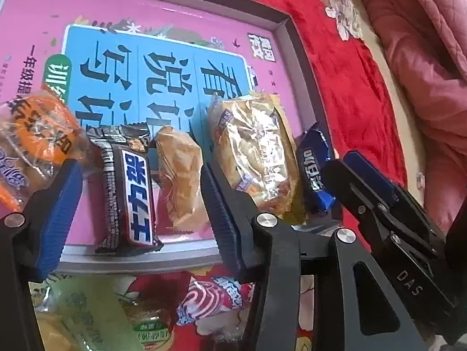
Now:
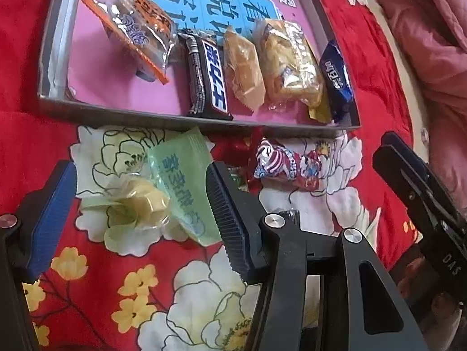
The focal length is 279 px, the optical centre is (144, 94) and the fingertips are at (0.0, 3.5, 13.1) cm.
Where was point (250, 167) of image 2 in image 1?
[174, 314]
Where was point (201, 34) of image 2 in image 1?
[129, 132]
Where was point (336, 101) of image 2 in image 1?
[313, 202]
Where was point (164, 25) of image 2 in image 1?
[57, 148]
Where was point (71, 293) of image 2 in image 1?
out of view
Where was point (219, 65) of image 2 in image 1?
[145, 182]
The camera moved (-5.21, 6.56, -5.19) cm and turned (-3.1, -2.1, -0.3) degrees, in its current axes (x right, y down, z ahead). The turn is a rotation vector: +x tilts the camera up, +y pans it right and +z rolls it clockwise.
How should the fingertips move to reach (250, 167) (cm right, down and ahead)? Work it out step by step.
In image 1: (174, 314)
Lens distortion: too large to triangulate
Depth by eye ≈ 17.8 cm
Right of the camera ≈ 7.4 cm
Down from the camera ≈ 5.1 cm
From the fingertips = (right, down, depth) - fingertips = (7.4, 5.1, 17.8) - (0.0, 3.5, 13.1) = (7.4, 1.6, 4.7) cm
Would the fingertips close on that exact spot? no
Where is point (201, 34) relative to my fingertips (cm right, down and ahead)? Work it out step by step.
In image 1: (129, 132)
Lens distortion: small
Without the rotation = (129, 132) rotated by (3.1, 2.1, 0.3) degrees = (139, 117)
Parallax in y = 117 - 34 = 83 px
Pixels from centre = 117 - 94 = 23 px
Depth = (focal length × move down - pixels from centre × move ahead) / parallax = (279 × 6.56 - 23 × (-5.19)) / 83 = (1830.24 - (-119.37)) / 83 = 1949.61 / 83 = 23.5 cm
Right of the camera ≈ 5.0 cm
Down from the camera ≈ -5.2 cm
From the fingertips = (right, down, depth) - fingertips = (5.0, -5.2, 23.5) - (0.0, 3.5, 13.1) = (5.0, -8.7, 10.4) cm
Would the fingertips close on that exact spot? no
